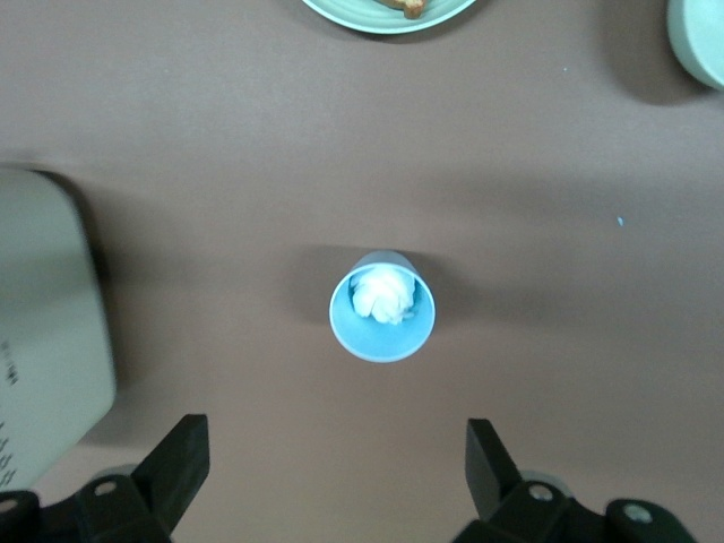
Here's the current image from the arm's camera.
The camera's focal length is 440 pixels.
the outer cup @ x=373, y=342 range from camera (m) = 0.350
the outer cup @ x=373, y=342 horizontal side vs hand = right
